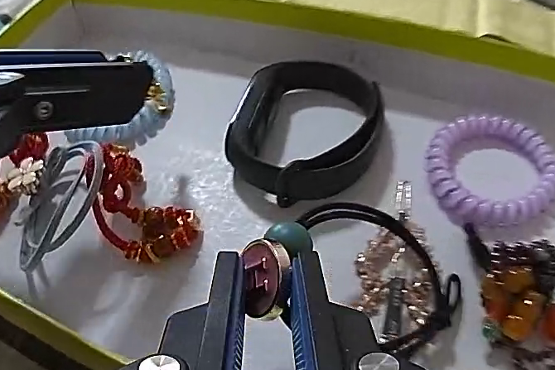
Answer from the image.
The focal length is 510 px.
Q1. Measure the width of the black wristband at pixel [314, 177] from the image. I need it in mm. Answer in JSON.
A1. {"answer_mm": 52}

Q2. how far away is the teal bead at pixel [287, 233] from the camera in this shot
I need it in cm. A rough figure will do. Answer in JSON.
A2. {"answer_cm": 13}

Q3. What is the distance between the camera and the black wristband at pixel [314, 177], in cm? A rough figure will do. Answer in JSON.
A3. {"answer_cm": 17}

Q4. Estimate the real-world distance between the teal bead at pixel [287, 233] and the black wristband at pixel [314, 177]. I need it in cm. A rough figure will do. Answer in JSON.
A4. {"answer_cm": 4}

